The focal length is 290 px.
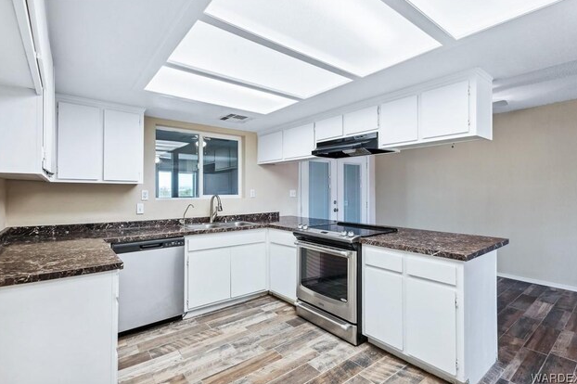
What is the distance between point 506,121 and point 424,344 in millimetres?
3654

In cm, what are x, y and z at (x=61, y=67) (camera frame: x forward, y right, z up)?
(202, -160, 88)

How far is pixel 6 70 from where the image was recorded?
4.09 feet

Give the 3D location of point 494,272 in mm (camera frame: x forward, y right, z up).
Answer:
(2193, 1562, -608)

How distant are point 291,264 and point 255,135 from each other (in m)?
2.02

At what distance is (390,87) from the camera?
2489mm

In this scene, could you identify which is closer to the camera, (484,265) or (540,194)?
(484,265)

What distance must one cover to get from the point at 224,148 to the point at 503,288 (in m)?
4.16

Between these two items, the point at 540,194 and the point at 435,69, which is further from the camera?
the point at 540,194

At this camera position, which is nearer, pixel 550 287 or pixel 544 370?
pixel 544 370

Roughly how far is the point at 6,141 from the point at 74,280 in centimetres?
77

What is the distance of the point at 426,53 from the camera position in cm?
190

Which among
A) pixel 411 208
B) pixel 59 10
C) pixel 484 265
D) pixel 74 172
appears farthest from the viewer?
pixel 411 208

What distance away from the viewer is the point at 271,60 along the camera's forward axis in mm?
2218

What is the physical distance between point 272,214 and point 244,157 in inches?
36.9

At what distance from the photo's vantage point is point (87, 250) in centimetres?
192

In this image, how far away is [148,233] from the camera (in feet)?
9.08

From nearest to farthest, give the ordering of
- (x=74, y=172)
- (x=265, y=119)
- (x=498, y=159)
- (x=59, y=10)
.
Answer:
(x=59, y=10), (x=74, y=172), (x=265, y=119), (x=498, y=159)

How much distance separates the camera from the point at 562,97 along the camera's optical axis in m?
3.51

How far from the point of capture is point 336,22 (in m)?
1.73

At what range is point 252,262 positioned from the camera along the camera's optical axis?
3.41m

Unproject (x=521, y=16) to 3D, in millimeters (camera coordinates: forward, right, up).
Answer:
(1531, 1232, 929)

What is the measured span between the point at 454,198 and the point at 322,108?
299cm
